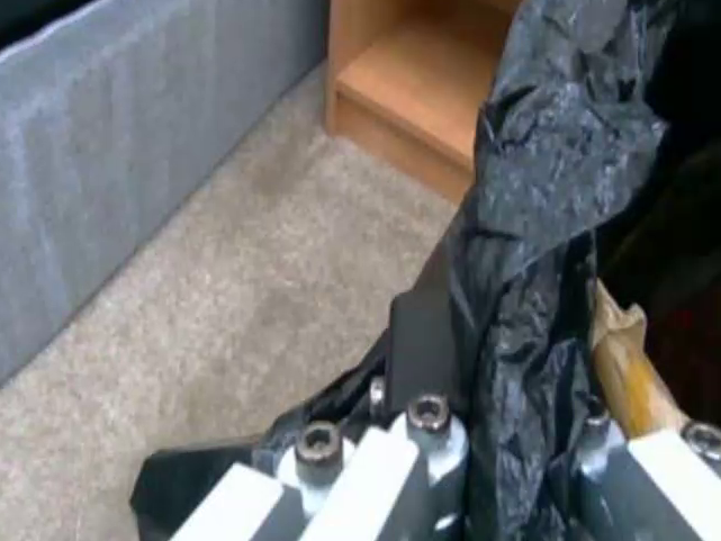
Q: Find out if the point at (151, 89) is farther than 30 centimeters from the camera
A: Yes.
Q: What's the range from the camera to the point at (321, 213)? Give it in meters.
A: About 0.639 meters.
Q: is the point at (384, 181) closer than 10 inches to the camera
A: No.
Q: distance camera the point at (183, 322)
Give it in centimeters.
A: About 54.3 centimeters.
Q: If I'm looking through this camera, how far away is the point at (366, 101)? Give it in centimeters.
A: About 67.2 centimeters.
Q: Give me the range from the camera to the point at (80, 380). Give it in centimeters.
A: About 50.3 centimeters.
